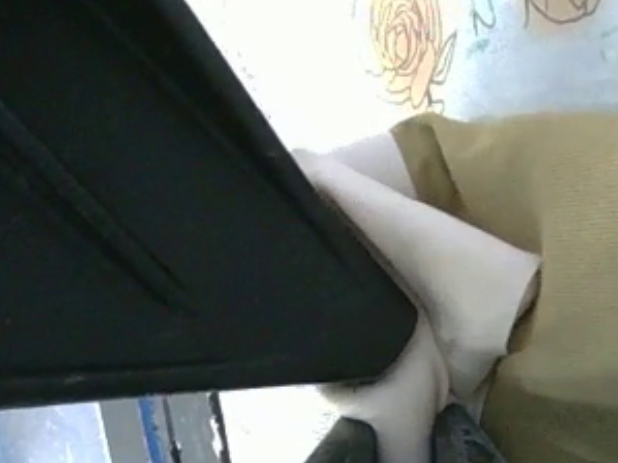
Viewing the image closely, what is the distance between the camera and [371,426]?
13.1 cm

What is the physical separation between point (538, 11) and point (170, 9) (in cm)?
5.0

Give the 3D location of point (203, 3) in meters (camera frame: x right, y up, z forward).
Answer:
(-0.024, 0.053, 0.220)

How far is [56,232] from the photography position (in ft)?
0.36

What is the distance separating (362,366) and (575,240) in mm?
36

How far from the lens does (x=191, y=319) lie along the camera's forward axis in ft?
0.38

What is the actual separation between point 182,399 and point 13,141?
19.6 cm

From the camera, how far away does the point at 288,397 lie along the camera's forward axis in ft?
0.71

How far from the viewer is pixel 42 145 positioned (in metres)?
0.10

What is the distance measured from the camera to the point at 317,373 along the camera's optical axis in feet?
0.41

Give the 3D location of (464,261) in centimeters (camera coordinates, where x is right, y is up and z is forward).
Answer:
(2.2, -0.4, 12.6)

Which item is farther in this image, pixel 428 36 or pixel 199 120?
pixel 428 36

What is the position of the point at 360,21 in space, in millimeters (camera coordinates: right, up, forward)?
(10, 37, 162)

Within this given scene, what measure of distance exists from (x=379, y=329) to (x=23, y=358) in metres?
0.05

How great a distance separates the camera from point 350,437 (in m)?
0.13

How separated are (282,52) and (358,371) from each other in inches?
3.30

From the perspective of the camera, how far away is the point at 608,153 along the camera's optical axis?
111 mm

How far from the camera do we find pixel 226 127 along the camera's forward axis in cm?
11.6

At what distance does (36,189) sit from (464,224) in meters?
0.06

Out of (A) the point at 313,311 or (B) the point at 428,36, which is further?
(B) the point at 428,36
